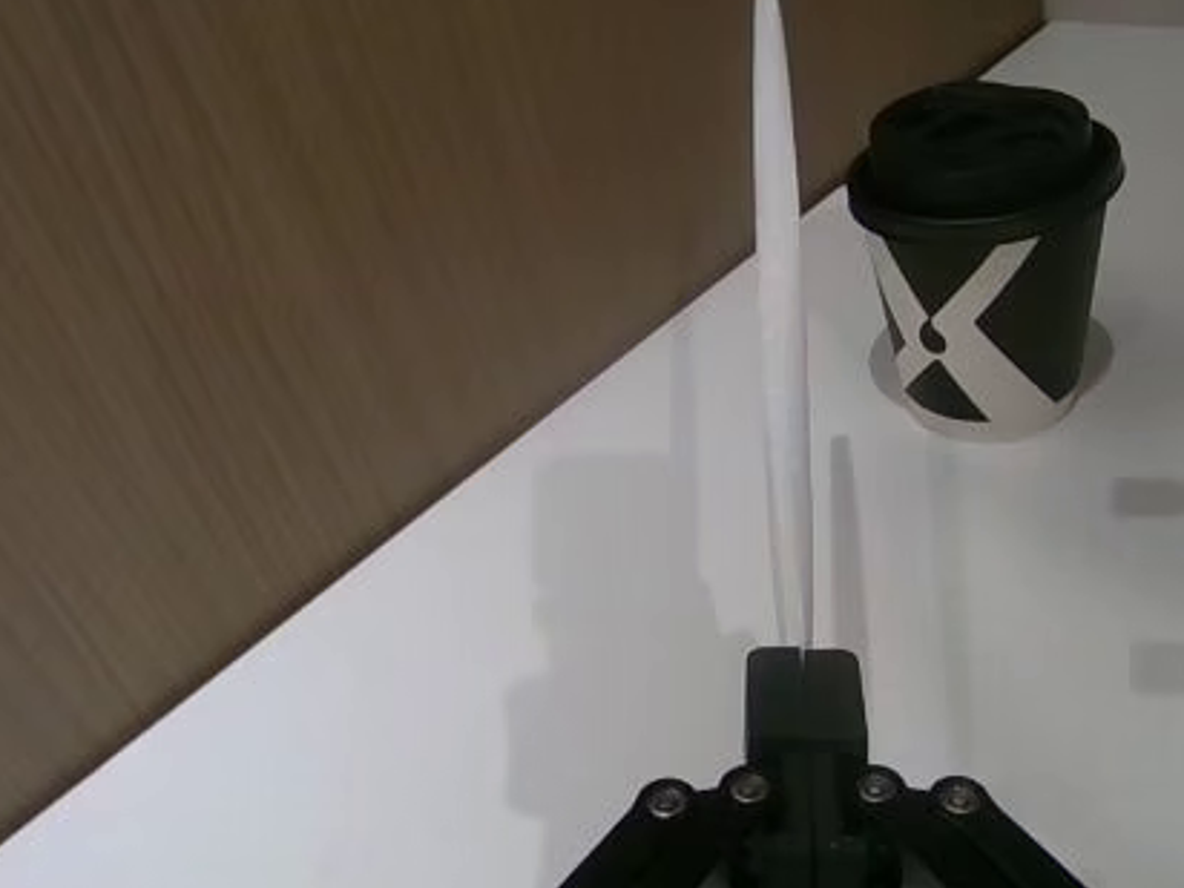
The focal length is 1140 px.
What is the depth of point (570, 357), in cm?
48.5
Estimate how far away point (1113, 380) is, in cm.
43.2
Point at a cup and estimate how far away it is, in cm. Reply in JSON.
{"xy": [981, 179], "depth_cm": 34.8}
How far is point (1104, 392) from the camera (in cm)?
42.8
